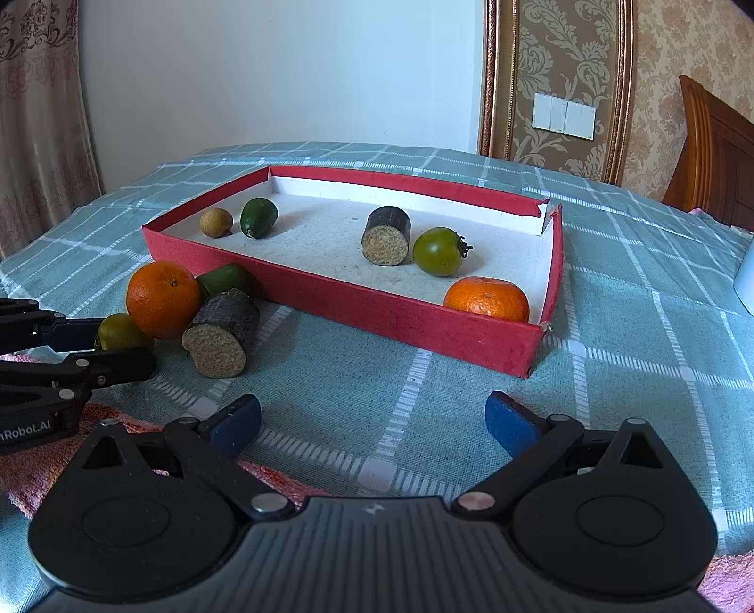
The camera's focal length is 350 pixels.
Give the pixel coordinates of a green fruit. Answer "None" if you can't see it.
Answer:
(225, 279)
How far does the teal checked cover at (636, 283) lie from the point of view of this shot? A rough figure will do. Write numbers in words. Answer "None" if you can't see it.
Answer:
two hundred forty-four millimetres
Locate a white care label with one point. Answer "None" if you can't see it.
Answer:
None
